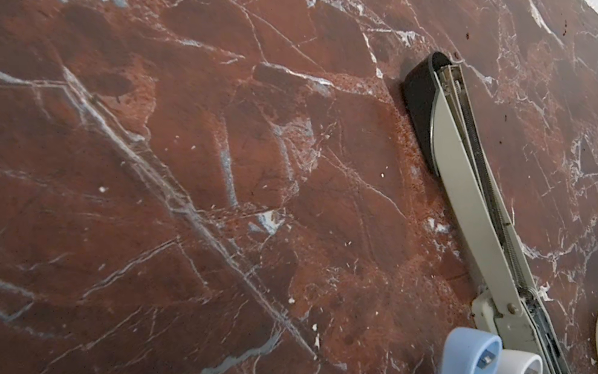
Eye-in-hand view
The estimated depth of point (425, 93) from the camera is 0.237 metres.
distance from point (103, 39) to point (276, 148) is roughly 0.079 metres
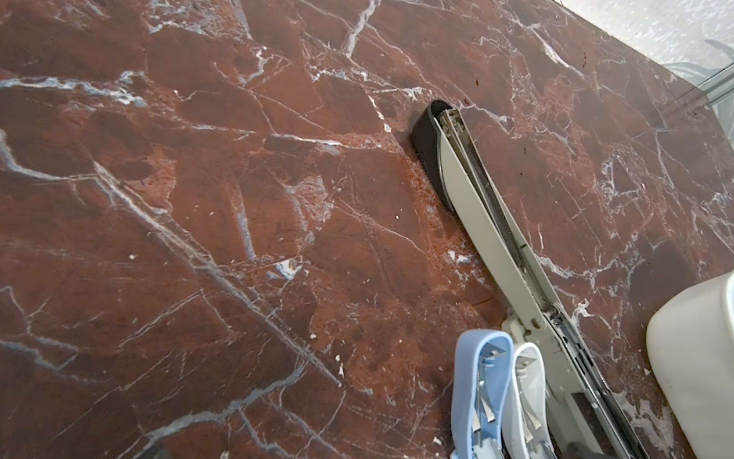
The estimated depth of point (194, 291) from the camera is 0.167 metres.
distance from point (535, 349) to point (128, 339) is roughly 0.187 metres
